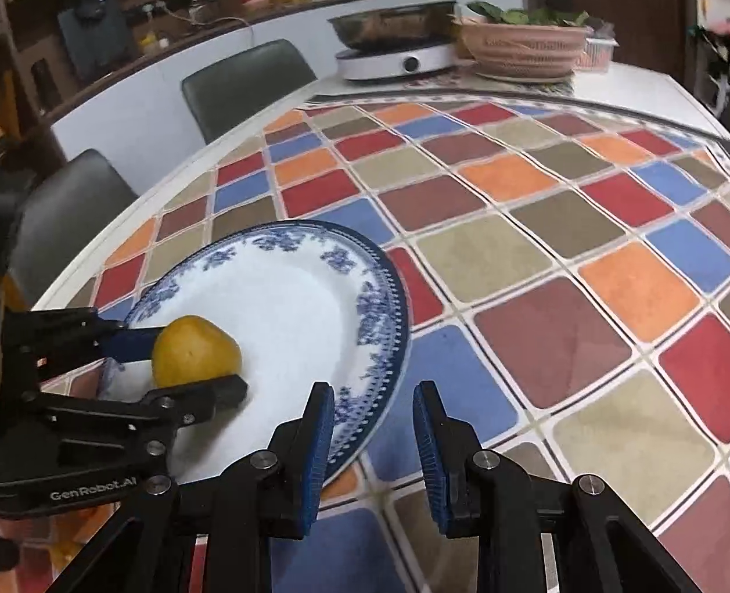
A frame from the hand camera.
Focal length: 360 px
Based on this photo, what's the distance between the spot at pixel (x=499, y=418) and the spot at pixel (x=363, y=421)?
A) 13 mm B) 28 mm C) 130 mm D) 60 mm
D) 60 mm
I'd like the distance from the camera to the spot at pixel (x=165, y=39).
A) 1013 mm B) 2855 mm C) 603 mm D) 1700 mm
A) 1013 mm
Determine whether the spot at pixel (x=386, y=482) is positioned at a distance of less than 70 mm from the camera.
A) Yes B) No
B) No
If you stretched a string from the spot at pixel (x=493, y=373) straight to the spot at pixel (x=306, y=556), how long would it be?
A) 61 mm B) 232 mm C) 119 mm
C) 119 mm
